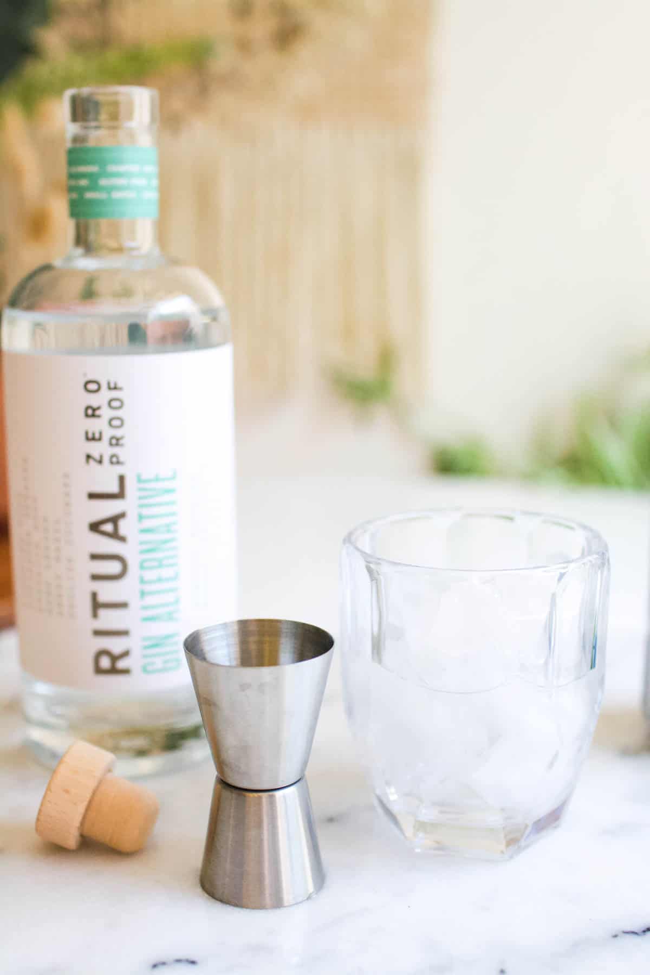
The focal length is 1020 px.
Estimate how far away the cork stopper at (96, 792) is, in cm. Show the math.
Edges: (46, 785), (154, 827)
True size ≈ 4.9 cm
Apparent size = √((154 - 46)² + (827 - 785)²) = 116 px
Distance from the camera = focal length · true size / apparent size = 1020 · 4.9 / 116 = 43.1 cm
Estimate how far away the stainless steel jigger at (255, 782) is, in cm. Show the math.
Edges: (259, 618), (259, 909)
True size ≈ 11.1 cm
Apparent size = 909 - 618 = 291 px
Distance from the camera = focal length · true size / apparent size = 1020 · 11.1 / 291 = 38.9 cm
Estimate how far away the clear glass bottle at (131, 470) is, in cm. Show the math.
Edges: (105, 85), (135, 773)
True size ≈ 33.7 cm
Apparent size = √((135 - 105)² + (773 - 85)²) = 689 px
Distance from the camera = focal length · true size / apparent size = 1020 · 33.7 / 689 = 49.9 cm
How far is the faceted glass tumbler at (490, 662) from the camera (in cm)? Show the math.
Edges: (475, 510), (475, 856)
True size ≈ 14.0 cm
Apparent size = 856 - 510 = 346 px
Distance from the camera = focal length · true size / apparent size = 1020 · 14.0 / 346 = 41.3 cm
